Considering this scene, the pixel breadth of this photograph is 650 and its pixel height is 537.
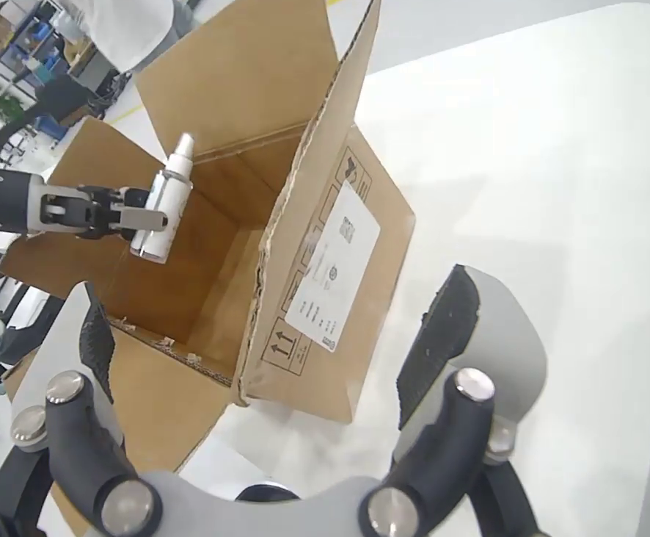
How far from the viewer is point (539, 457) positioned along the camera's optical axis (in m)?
0.259

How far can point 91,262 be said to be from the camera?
35.8 cm

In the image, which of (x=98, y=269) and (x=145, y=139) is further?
(x=145, y=139)

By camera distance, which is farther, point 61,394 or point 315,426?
point 315,426

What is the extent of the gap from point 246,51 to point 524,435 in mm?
388

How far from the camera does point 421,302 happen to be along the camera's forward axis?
36.0 cm

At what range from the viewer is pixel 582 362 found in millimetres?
274

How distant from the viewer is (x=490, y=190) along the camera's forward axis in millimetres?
376

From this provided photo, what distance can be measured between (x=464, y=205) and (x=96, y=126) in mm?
415

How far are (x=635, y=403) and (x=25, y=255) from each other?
1.716ft

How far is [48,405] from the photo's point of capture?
0.223 ft

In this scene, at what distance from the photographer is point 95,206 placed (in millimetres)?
282

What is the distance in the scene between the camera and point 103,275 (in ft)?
1.210

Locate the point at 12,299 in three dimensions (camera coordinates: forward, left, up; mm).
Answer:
(1909, 1979, -198)

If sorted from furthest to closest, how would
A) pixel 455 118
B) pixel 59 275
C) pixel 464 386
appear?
1. pixel 455 118
2. pixel 59 275
3. pixel 464 386

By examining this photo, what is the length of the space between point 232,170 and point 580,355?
371 mm

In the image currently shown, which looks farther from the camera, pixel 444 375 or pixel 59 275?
pixel 59 275

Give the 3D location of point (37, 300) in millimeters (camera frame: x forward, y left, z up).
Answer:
(1826, 1717, -191)

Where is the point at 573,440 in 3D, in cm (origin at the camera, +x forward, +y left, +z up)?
(25.4, -16.9, -11.7)

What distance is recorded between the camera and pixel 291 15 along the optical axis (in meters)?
0.274

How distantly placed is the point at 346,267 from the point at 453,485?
22.9 cm

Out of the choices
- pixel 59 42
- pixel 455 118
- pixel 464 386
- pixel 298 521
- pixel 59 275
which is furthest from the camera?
pixel 59 42

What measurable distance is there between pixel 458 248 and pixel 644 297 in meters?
0.144
